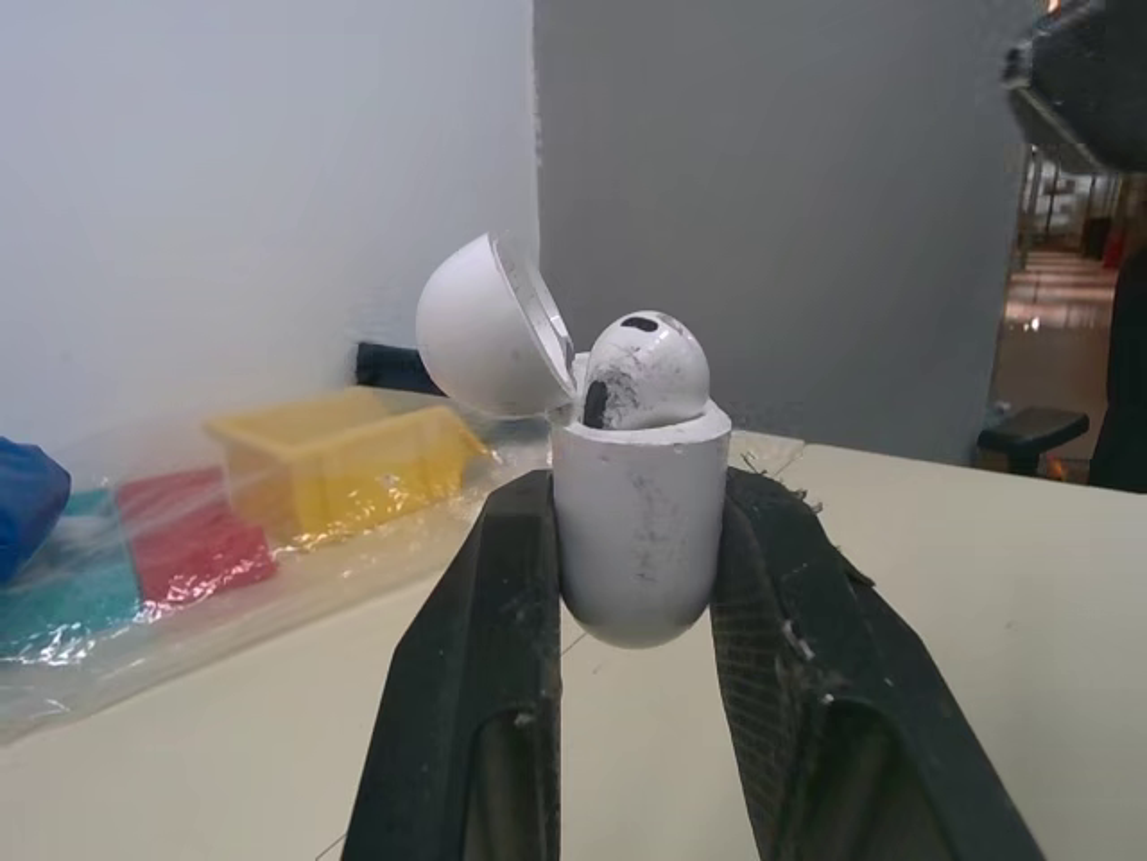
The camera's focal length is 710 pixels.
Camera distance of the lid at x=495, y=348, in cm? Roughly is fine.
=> around 7 centimetres
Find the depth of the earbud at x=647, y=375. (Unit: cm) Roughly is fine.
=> around 8 centimetres
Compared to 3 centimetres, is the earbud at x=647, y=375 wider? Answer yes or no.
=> no
